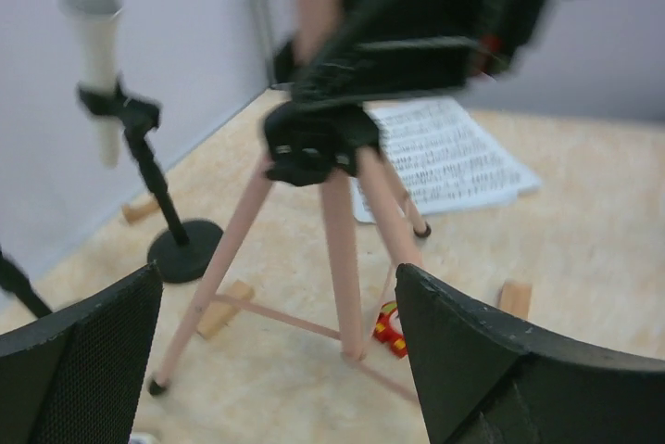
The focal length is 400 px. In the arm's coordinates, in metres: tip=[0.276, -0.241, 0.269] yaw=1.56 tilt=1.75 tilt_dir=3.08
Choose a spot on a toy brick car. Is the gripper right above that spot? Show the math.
Toy brick car: pixel (388, 334)
Where the gripper would land: below the image
Gap right in the image ~ 0.052 m
Gap up in the image ~ 0.127 m
Image right, in the arm's axes = (cos(yaw), sin(yaw)) = (cos(1.56), sin(1.56)) = (0.011, 1.000)
Image up, in the arm's axes = (-sin(yaw), cos(yaw)) = (-1.000, 0.011)
Move = gap right * image right + gap up * image up = 0.052 * (0.011, 1.000) + 0.127 * (-1.000, 0.011) = (-0.126, 0.053) m
Goal = tip + move = (0.276, -0.241) + (-0.126, 0.053) = (0.150, -0.188) m
Distance to move = sqrt((-0.126)**2 + 0.053**2) = 0.137 m
Lined up (within 0.02 m)? 0.137 >= 0.02, so no
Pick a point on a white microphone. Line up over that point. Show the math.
White microphone: pixel (96, 22)
Where the gripper would land: below the image
Gap right in the image ~ -0.134 m
Gap up in the image ~ 0.245 m
Image right, in the arm's axes = (cos(yaw), sin(yaw)) = (cos(1.56), sin(1.56)) = (0.011, 1.000)
Image up, in the arm's axes = (-sin(yaw), cos(yaw)) = (-1.000, 0.011)
Move = gap right * image right + gap up * image up = -0.134 * (0.011, 1.000) + 0.245 * (-1.000, 0.011) = (-0.246, -0.131) m
Goal = tip + move = (0.276, -0.241) + (-0.246, -0.131) = (0.030, -0.372) m
Distance to move = sqrt((-0.246)**2 + (-0.131)**2) = 0.279 m
Lined up already (within 0.02 m)? 0.279 >= 0.02, so no
